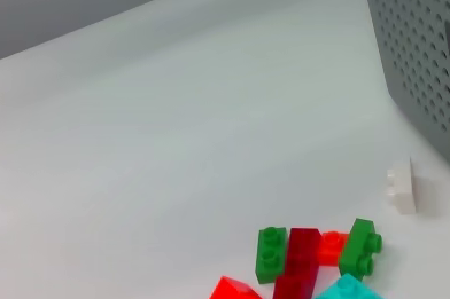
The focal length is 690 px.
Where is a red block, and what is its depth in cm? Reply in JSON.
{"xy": [333, 241], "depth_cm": 36.3}
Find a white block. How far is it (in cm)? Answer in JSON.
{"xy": [400, 174], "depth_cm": 38.5}
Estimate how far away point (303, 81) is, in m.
0.52
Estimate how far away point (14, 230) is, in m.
0.46
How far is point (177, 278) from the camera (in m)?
0.38
